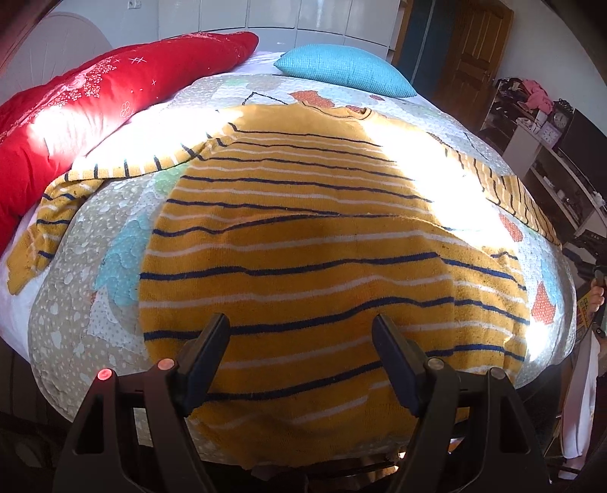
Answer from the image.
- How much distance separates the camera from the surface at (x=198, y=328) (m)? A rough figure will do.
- 0.13 m.
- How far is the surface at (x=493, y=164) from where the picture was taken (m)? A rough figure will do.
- Roughly 0.42 m from the viewpoint.
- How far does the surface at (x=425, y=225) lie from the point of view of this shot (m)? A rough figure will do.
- It's 0.19 m away.
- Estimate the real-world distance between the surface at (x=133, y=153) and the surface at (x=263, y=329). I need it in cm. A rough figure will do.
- It's about 33 cm.
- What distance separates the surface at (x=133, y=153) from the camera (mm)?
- I'd say 260 mm.
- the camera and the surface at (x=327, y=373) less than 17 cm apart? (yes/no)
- Yes.
